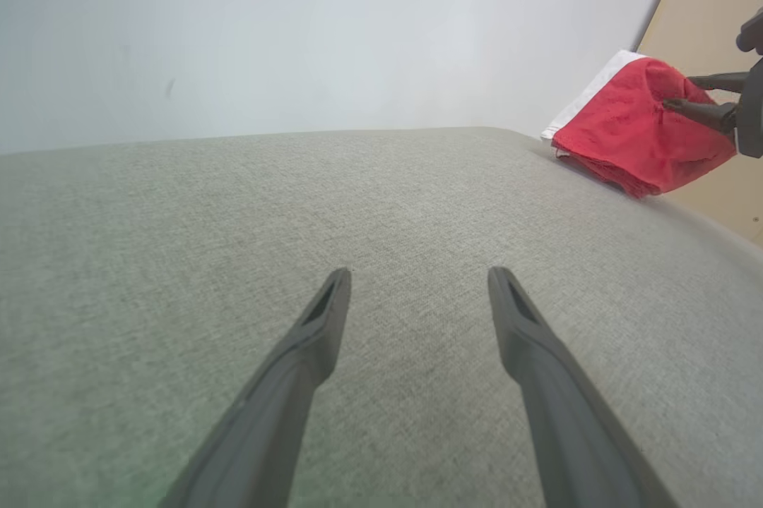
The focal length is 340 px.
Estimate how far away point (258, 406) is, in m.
0.063
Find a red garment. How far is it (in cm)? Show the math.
Position in the image: (648, 150)
Edges: (600, 90), (690, 181)
Apparent size = √((690 − 600)² + (181 − 90)²) = 128 px
Real size ≈ 13.8 cm
Depth = focal length × real size / apparent size = 340 × 13.8 / 128 = 36.7 cm
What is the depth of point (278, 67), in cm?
41.2
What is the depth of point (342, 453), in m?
0.089
